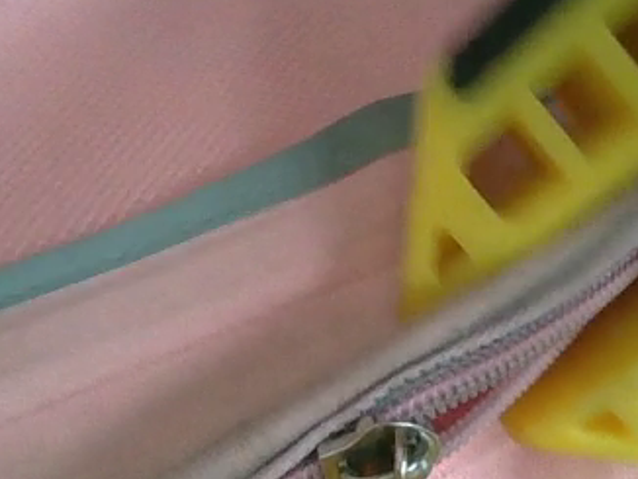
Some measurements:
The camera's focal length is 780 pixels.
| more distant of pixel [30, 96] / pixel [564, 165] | pixel [30, 96] |
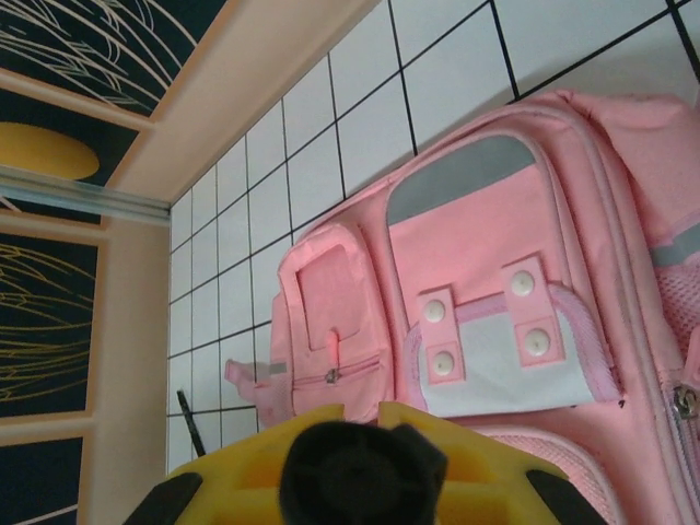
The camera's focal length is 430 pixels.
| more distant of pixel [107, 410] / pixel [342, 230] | pixel [107, 410] |
